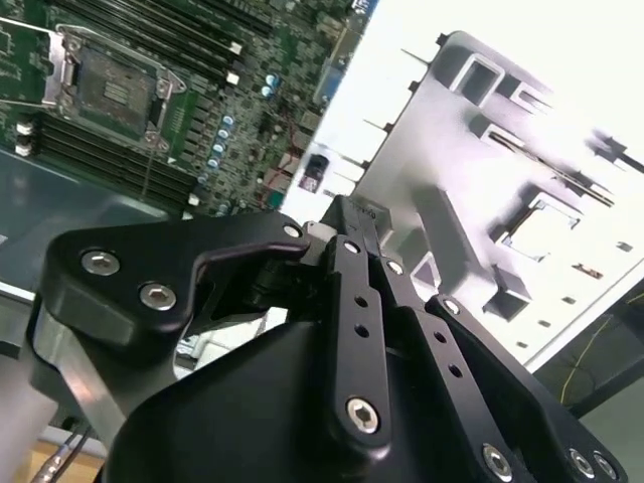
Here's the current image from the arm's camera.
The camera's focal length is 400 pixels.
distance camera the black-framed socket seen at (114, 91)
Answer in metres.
0.321 metres.

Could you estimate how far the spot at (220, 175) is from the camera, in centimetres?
36.3 centimetres.

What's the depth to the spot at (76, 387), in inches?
2.8 inches.

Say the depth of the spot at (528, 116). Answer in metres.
0.335 metres.

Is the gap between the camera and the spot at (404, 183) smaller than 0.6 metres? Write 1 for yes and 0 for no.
1

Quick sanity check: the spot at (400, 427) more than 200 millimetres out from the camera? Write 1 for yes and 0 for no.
0

